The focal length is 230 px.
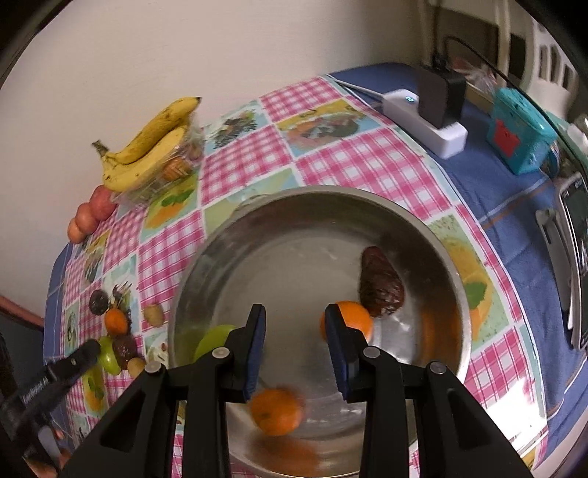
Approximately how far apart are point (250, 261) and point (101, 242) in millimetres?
382

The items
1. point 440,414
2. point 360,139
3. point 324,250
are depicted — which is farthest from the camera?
point 360,139

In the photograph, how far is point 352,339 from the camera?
84 millimetres

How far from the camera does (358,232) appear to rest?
0.594ft

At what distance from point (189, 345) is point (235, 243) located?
0.338 ft

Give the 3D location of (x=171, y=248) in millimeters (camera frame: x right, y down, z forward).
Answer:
(-148, -5, 247)

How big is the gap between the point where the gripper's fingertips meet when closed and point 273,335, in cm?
5.9

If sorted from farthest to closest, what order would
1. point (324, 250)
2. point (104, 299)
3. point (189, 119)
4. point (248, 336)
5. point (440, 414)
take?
1. point (189, 119)
2. point (104, 299)
3. point (324, 250)
4. point (248, 336)
5. point (440, 414)

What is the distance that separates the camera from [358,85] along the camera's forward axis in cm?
29.5

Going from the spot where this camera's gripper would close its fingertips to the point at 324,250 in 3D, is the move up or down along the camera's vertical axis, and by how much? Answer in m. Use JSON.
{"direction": "up", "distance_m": 0.039}

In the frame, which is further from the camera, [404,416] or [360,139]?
[360,139]

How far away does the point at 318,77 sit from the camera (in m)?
0.332

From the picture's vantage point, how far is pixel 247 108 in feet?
1.138

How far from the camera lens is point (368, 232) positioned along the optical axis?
17.6 centimetres

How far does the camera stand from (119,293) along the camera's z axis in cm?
25.7

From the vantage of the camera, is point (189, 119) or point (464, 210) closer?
point (464, 210)

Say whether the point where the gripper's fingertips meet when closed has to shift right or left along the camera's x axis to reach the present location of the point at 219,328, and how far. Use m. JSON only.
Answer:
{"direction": "left", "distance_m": 0.058}

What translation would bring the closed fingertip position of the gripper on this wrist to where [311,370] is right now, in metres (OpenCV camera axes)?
(0.013, 0.054, 0.027)

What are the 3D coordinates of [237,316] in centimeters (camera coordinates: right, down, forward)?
(-4.9, 5.7, 19.2)

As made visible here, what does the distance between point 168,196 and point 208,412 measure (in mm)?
332

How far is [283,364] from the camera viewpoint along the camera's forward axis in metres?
0.164

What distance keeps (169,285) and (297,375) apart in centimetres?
17.2

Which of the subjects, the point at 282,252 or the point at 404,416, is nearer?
the point at 404,416

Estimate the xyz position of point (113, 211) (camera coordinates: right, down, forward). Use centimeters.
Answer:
(-40.3, -9.3, 38.1)

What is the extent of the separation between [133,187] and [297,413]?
350mm

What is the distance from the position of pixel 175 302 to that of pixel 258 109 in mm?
338

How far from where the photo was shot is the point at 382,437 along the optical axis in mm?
39
